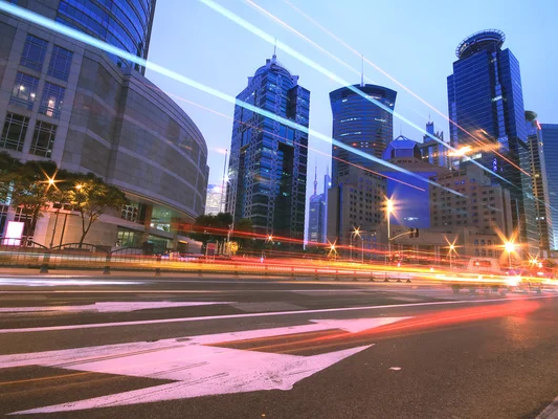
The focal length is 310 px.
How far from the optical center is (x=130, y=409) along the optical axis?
2.86 meters

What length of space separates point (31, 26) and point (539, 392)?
56419 mm

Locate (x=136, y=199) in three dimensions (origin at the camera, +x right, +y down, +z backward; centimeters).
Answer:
(-2376, -165, -5315)

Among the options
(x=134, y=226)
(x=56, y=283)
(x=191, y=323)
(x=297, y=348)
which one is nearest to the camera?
(x=297, y=348)

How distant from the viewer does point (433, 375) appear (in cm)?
418

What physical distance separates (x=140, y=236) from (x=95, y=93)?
24.6m

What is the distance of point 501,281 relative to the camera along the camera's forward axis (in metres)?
27.1

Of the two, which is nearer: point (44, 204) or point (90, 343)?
point (90, 343)

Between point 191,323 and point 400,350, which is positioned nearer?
point 400,350

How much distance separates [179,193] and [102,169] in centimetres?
1700

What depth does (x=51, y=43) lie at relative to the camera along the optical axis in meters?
41.7

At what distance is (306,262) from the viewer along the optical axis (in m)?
55.9

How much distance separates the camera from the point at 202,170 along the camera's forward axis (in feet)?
263

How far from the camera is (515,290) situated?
71.6 feet

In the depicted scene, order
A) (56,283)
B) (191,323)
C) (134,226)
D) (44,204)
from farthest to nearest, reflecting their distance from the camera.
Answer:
1. (134,226)
2. (44,204)
3. (56,283)
4. (191,323)

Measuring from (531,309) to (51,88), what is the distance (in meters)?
52.8

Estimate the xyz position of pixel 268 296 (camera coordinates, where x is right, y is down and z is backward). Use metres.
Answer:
(-0.35, 3.04, -10.86)

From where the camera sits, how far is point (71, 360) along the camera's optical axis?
3998mm

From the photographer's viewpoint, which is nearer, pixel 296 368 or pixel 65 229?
pixel 296 368

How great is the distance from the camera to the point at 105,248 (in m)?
32.0

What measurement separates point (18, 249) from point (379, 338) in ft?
79.5

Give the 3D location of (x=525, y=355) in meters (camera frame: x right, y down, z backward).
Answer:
(4.38, 2.60, -5.40)

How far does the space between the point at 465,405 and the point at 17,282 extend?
43.3 feet
